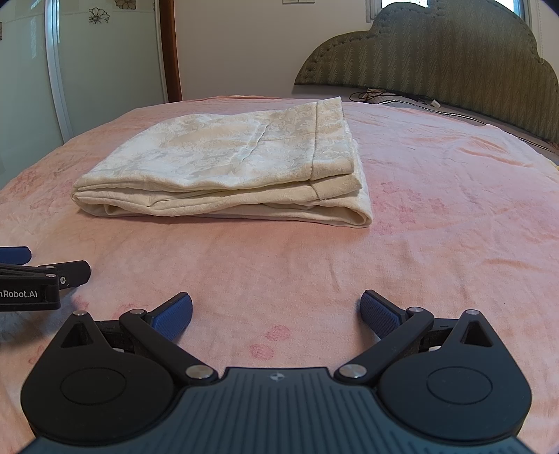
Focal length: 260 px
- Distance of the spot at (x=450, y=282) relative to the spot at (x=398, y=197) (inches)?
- around 4.4 in
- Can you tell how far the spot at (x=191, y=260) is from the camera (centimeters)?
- around 17.7 cm
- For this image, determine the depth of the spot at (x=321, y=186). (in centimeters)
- around 19.9 cm
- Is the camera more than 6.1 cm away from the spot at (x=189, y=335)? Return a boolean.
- true
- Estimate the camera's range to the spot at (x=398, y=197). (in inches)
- around 9.4 in
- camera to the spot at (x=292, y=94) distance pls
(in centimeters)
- around 131.1 cm
